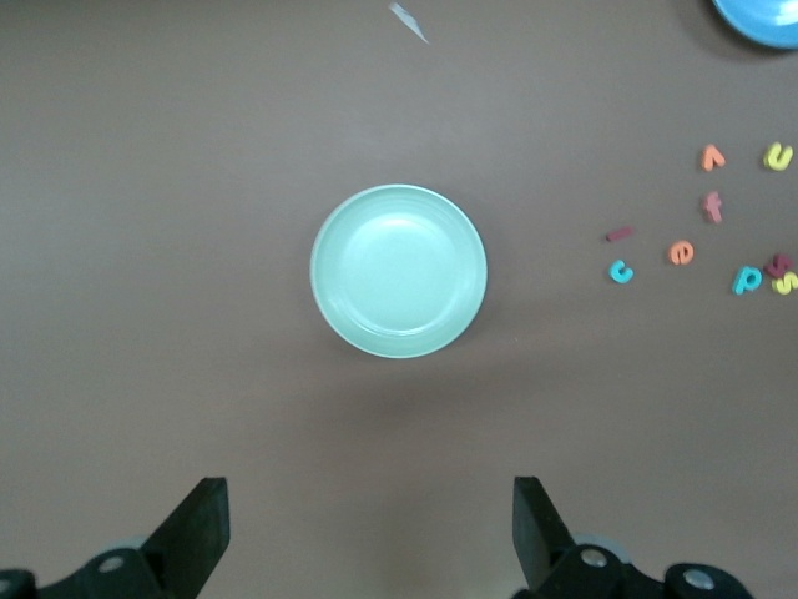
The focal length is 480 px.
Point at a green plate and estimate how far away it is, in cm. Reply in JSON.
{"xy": [397, 261], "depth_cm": 56.2}
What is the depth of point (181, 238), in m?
0.571
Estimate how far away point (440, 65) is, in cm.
53.1
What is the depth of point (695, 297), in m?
0.566
